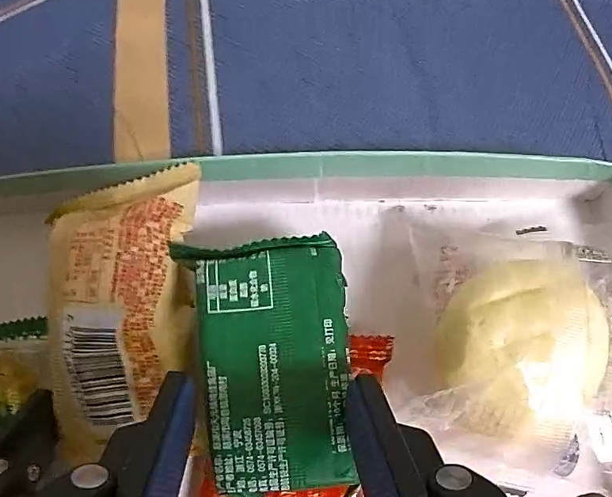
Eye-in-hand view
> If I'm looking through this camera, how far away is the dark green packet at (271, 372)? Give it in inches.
4.8 inches
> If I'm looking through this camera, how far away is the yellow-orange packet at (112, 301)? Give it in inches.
5.1 inches
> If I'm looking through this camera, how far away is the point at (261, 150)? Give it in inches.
7.6 inches
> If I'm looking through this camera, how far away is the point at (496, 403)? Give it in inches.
4.8 inches
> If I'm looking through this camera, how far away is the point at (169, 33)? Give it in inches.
8.3 inches
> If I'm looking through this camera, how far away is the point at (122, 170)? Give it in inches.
6.4 inches
